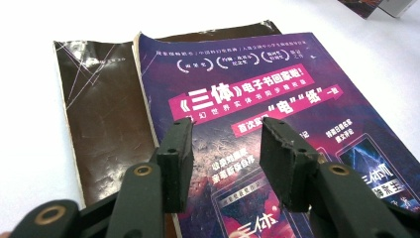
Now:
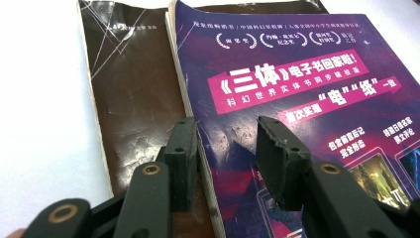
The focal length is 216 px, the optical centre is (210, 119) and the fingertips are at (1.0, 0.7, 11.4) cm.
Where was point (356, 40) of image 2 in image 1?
[303, 55]
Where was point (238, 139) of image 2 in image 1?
[195, 149]
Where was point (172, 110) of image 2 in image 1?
[139, 130]
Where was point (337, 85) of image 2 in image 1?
[285, 97]
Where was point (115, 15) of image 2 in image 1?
[87, 52]
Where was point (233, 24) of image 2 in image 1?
[192, 51]
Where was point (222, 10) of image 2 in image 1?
[183, 39]
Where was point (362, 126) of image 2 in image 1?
[306, 130]
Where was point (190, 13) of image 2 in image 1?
[153, 44]
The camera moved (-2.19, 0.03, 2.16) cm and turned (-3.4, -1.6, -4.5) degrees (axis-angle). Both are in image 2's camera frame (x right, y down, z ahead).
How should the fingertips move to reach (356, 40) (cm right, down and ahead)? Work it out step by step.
Same point in image 1: (303, 55)
Lens distortion: small
Without the rotation = (303, 55) rotated by (3.4, 1.6, 4.5) degrees = (318, 48)
Disparity in x = 318 - 356 = -38 px
Pixels from centre = 318 - 210 = 108 px
Depth = (focal length · move right - pixels from centre · move ahead) / disparity = (216 · (-2.19) - 108 · 2.16) / (-38) = (-473.04 - 233.28) / (-38) = -706.32 / (-38) = 18.6 cm
Right of the camera ≈ 12.7 cm
Down from the camera ≈ -6.9 cm
Offset = (right, down, depth) - fingertips = (12.7, -6.9, 18.6) - (1.0, 0.7, 11.4) = (11.7, -7.6, 7.2) cm
Between the fingers? no
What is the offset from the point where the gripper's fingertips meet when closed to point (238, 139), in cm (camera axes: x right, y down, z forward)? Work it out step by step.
Same point in image 1: (195, 149)
Lens distortion: small
Without the rotation = (195, 149) rotated by (3.4, 1.6, 4.5) degrees = (199, 135)
Disparity in x = 199 - 238 = -39 px
Pixels from centre = 199 - 210 = -11 px
Depth = (focal length · move right - pixels from centre · move ahead) / disparity = (216 · (-2.19) - (-11) · 2.16) / (-39) = (-473.04 - (-23.76)) / (-39) = -449.28 / (-39) = 11.5 cm
Right of the camera = (x - centre x) · depth / focal length = (238 - 210) · 11.5 / 216 = 1.5 cm
Down from the camera = (y - centre y) · depth / focal length = (139 - 119) · 11.5 / 216 = 1.1 cm
Offset = (right, down, depth) - fingertips = (1.5, 1.1, 11.5) - (1.0, 0.7, 11.4) = (0.5, 0.4, 0.1) cm
Between the fingers? yes
